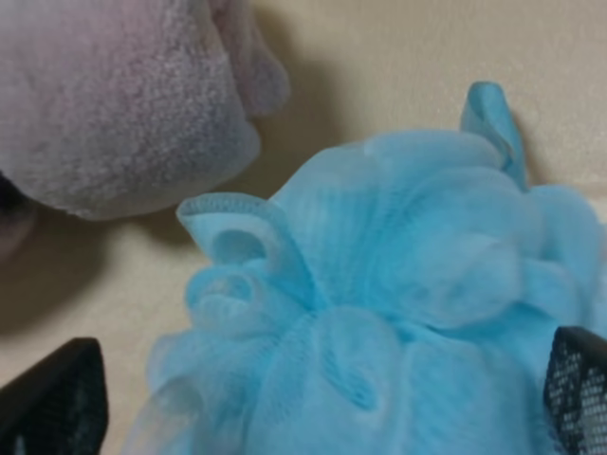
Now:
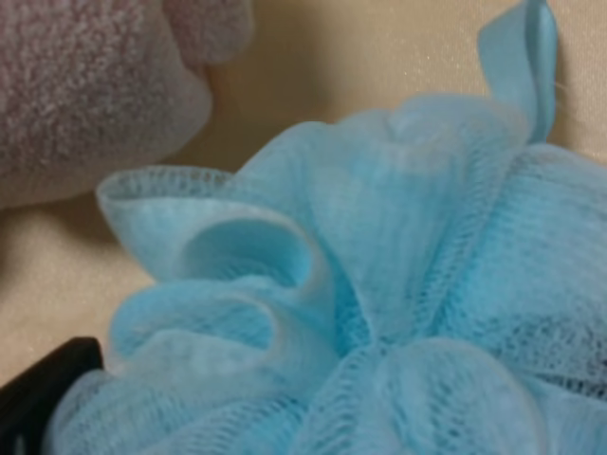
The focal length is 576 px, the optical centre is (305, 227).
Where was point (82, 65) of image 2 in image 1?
[188, 124]
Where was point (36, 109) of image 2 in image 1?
[156, 151]
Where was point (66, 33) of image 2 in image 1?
[180, 105]
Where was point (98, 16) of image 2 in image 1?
[199, 95]
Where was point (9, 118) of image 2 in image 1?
[137, 157]
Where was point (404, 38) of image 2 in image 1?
[398, 90]
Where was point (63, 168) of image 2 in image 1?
[165, 189]
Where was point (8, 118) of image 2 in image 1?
[136, 157]
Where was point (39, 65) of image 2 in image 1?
[162, 124]
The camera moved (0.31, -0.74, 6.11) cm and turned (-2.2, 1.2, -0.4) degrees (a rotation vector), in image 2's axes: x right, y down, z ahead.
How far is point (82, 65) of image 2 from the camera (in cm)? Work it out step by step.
Match in image 1: (188, 124)
Lens distortion: small
With the camera's turn undone = (188, 124) rotated by (2.2, -1.2, 0.4) degrees = (175, 100)
Disparity in x = 175 - 82 = 93 px
Pixels from centre = 175 - 305 = -130 px
Depth = (focal length * move right - pixels from centre * move ahead) / disparity = (576 * 0.31 - (-130) * 6.11) / 93 = (178.56 - (-794.3)) / 93 = 972.86 / 93 = 10.5 cm
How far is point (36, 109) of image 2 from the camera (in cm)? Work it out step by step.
Match in image 1: (156, 151)
Lens distortion: small
With the camera's turn undone = (156, 151) rotated by (2.2, -1.2, 0.4) degrees = (143, 127)
Disparity in x = 143 - 36 = 107 px
Pixels from centre = 143 - 305 = -162 px
Depth = (focal length * move right - pixels from centre * move ahead) / disparity = (576 * 0.31 - (-162) * 6.11) / 107 = (178.56 - (-989.82)) / 107 = 1168.38 / 107 = 10.9 cm
